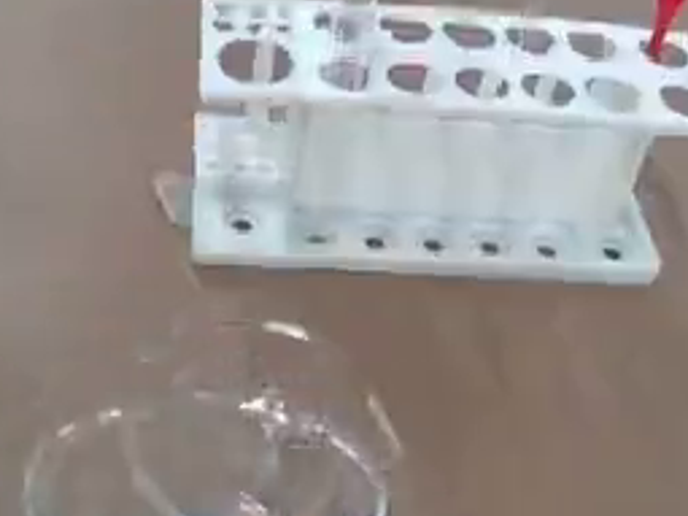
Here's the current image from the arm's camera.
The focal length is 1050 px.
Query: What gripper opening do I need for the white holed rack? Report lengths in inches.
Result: about 4.6 inches
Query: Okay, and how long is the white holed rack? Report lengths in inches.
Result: about 8.4 inches
